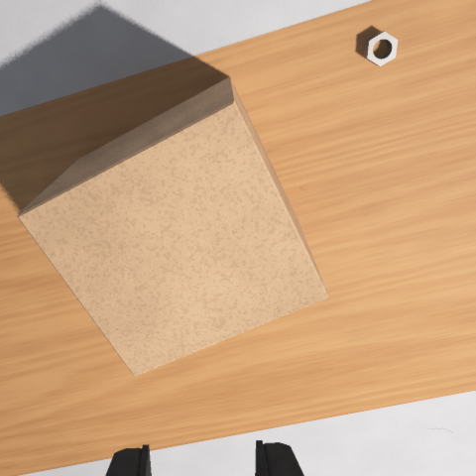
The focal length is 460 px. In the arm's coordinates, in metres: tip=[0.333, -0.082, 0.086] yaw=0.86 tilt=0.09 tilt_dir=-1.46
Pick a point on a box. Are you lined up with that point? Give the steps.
Box: pixel (178, 233)
Spot straight below the gripper: (212, 246)
Error right in the image ~ -0.013 m
Error up in the image ~ 0.005 m
Image right, in the arm's axes = (cos(yaw), sin(yaw)) = (cos(0.86), sin(0.86)) = (0.652, 0.758)
Image up, in the arm's axes = (-sin(yaw), cos(yaw)) = (-0.758, 0.652)
Move = error right * image right + error up * image up = -0.013 * (0.652, 0.758) + 0.005 * (-0.758, 0.652) = (-0.012, -0.007) m
New position = tip + move = (0.333, -0.082) + (-0.012, -0.007) = (0.321, -0.089) m
Distance to move = sqrt((-0.012)**2 + (-0.007)**2) = 0.014 m
Lined up (within 0.02 m)? 0.014 < 0.02, so yes
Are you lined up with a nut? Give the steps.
Nut: pixel (389, 53)
Spot straight below the gripper: (212, 246)
Error right in the image ~ 0.081 m
Error up in the image ~ 0.061 m
Image right, in the arm's axes = (cos(yaw), sin(yaw)) = (cos(0.86), sin(0.86)) = (0.652, 0.758)
Image up, in the arm's axes = (-sin(yaw), cos(yaw)) = (-0.758, 0.652)
Move = error right * image right + error up * image up = 0.081 * (0.652, 0.758) + 0.061 * (-0.758, 0.652) = (0.007, 0.101) m
New position = tip + move = (0.333, -0.082) + (0.007, 0.101) = (0.340, 0.019) m
Distance to move = sqrt(0.007**2 + 0.101**2) = 0.101 m
Lined up (within 0.02 m)? 0.101 >= 0.02, so no
